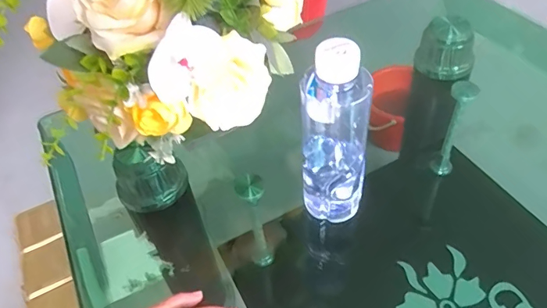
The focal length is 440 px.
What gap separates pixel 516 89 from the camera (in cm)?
101.6

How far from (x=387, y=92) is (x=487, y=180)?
1.045 feet

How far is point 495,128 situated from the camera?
3.504ft

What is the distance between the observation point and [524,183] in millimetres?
1074

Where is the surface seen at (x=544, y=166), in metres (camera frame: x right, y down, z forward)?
(0.641, 0.031, 1.045)

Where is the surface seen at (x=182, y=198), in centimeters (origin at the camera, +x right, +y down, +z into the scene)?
(-11.7, 5.7, 56.9)

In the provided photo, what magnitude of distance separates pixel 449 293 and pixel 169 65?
0.43 meters

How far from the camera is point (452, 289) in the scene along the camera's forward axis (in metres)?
0.54

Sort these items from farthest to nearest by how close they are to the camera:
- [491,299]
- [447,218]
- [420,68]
[447,218], [420,68], [491,299]

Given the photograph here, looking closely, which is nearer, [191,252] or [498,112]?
[191,252]

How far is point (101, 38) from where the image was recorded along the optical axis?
0.35 m

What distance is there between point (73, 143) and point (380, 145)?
66.6cm

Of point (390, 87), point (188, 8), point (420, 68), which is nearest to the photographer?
point (188, 8)

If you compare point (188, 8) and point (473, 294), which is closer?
point (188, 8)

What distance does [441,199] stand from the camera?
39.22 inches

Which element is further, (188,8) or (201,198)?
(201,198)

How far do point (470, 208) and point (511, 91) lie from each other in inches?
11.45

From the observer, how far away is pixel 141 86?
0.35 meters

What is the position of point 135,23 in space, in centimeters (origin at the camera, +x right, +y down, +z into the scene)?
(-10.7, -10.1, 34.3)

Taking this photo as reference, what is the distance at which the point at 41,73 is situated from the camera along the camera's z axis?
4.360 feet

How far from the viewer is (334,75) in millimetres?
321

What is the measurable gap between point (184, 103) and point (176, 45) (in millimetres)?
46

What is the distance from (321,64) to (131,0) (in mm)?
152
